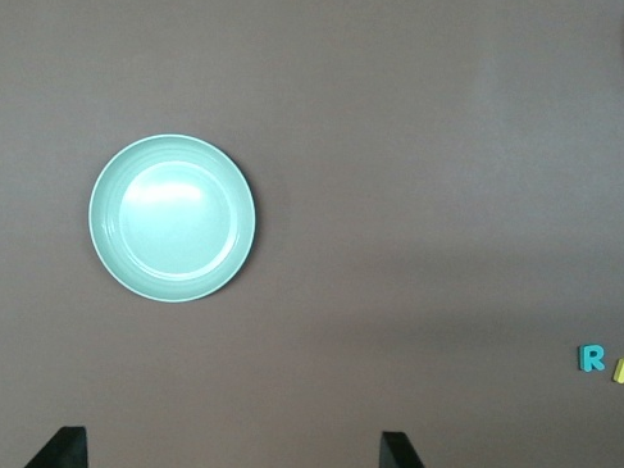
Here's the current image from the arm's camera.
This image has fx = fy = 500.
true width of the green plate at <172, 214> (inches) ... 7.8
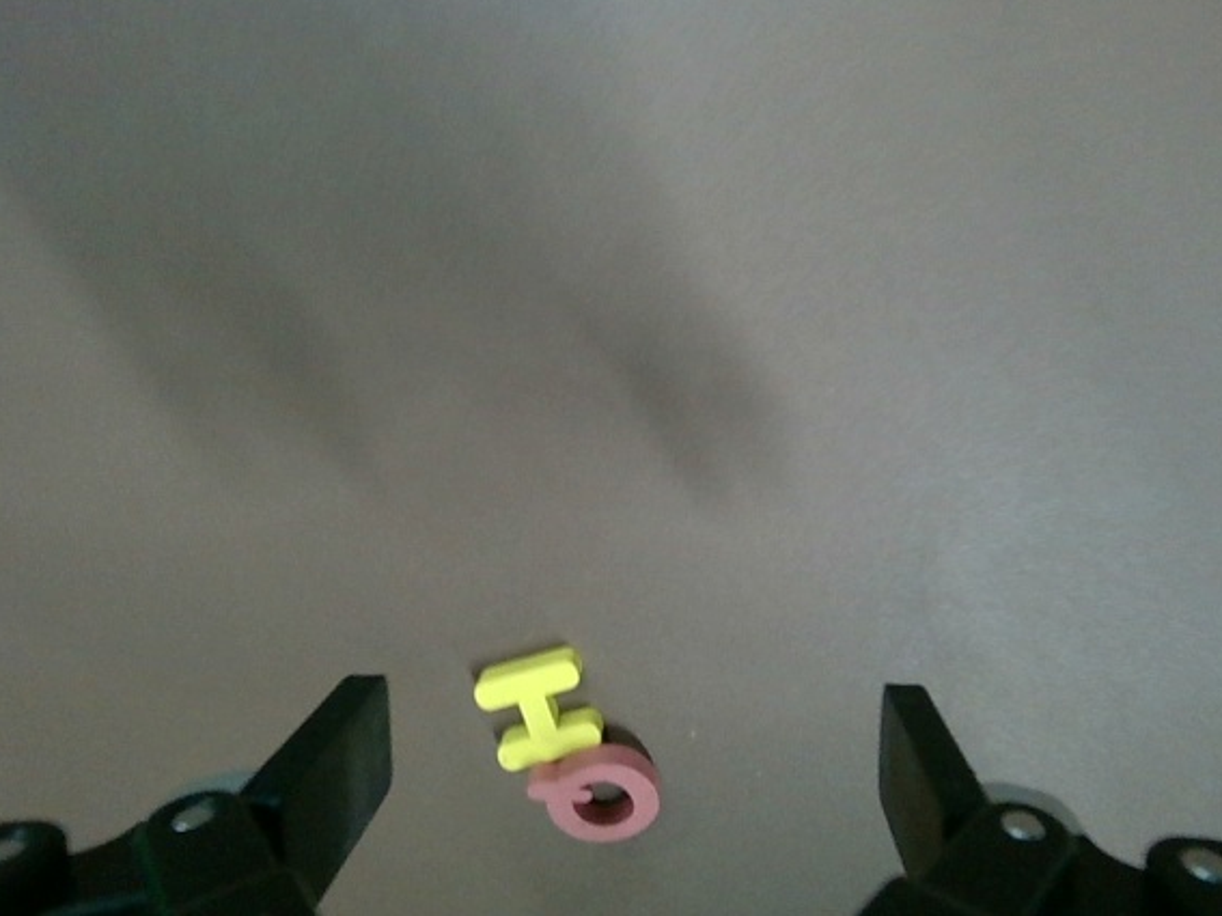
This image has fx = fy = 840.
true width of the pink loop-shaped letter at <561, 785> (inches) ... 1.3
